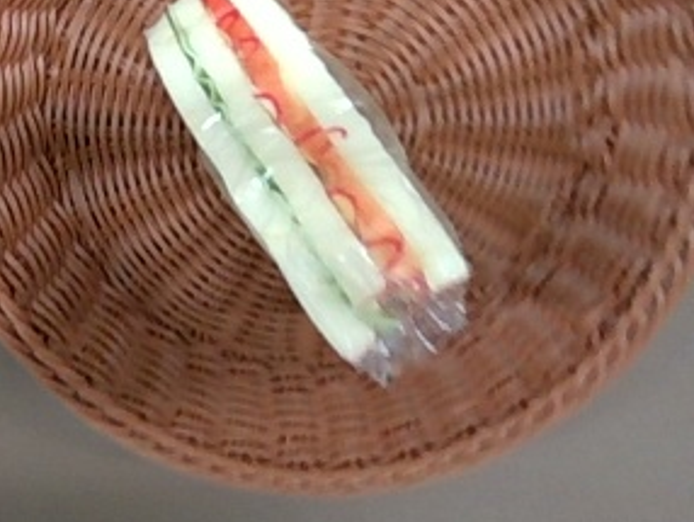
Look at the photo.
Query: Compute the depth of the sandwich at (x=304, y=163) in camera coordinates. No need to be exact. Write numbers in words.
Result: thirty centimetres
